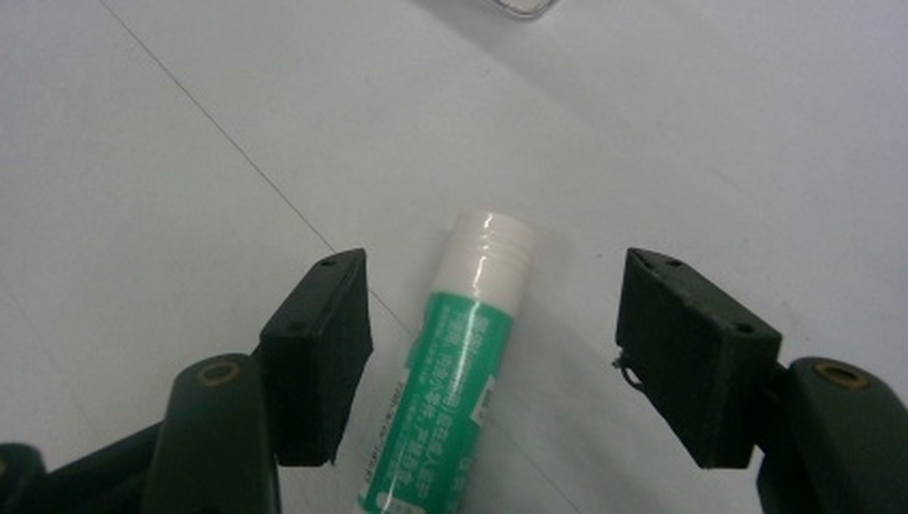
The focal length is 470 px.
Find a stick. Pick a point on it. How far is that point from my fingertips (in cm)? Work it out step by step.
Where the fingertips would meet: at (490, 283), depth ≈ 11.2 cm
Stick: at (455, 395), depth ≈ 11.6 cm
Ahead = object depth - fingertip depth = 11.6 - 11.2 = 0.4 cm
Right of the fingertips ≈ -0.8 cm
Down from the fingertips ≈ 2.8 cm
Total distance = √(ahead² + right² + down²) = √(0.4² + (-0.8)² + 2.8²) = 2.9 cm
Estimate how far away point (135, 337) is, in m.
0.154
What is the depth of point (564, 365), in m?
0.140
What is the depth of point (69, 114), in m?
0.185
